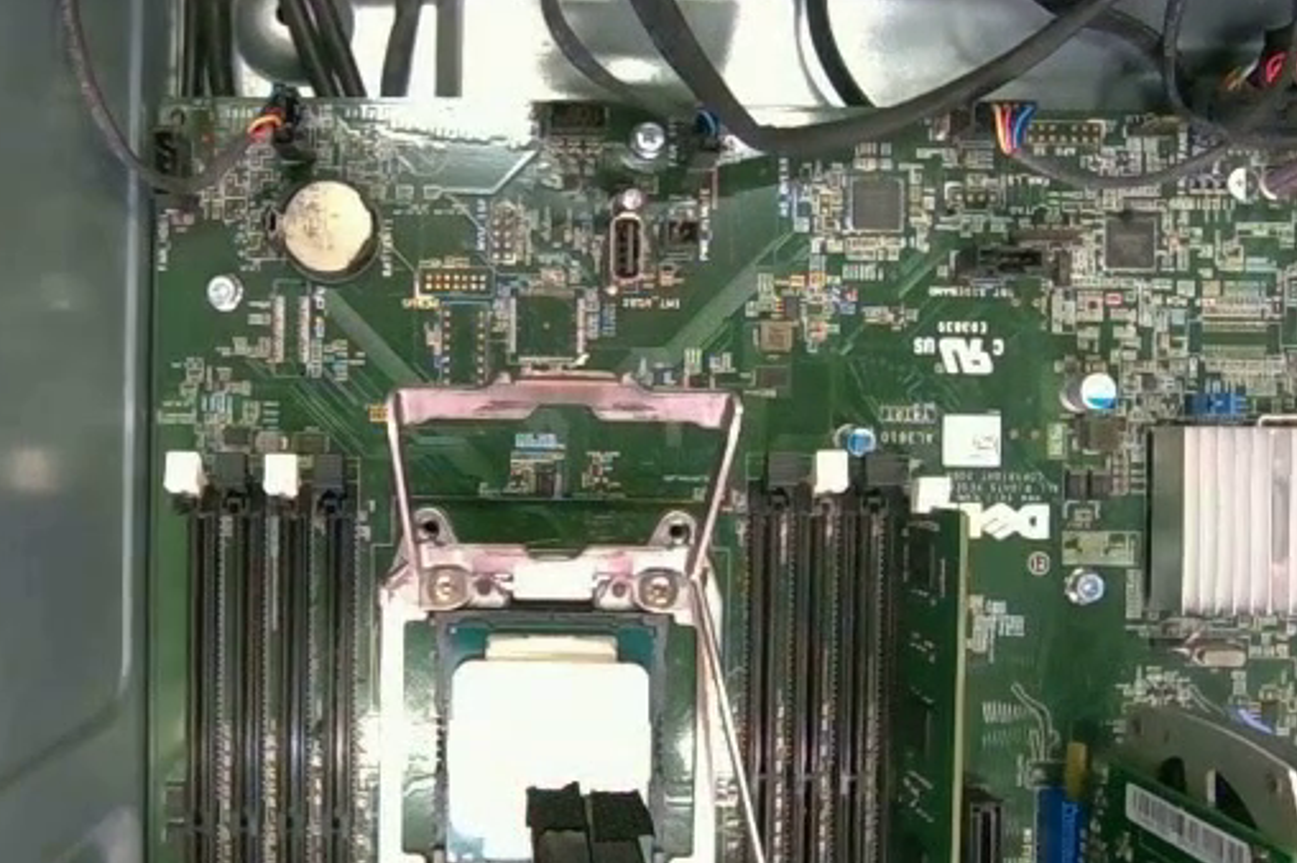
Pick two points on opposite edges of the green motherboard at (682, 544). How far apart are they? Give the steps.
Real span ≈ 23.0 cm
Edge pixels: (152, 541), (1158, 547)
Span in pixels = √((1158 - 152)² + (547 - 541)²) = 1006 px
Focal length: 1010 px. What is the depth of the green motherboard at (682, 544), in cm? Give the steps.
Distance from the camera = focal length × real span / span in pixels = 1010 × 23.0 / 1006 = 23.1 cm
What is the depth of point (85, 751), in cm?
20.4
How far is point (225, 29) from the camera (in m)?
0.24
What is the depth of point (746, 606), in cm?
22.8
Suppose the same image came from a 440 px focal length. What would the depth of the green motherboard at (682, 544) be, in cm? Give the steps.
Distance from the camera = focal length × real span / span in pixels = 440 × 23.0 / 1006 = 10.1 cm
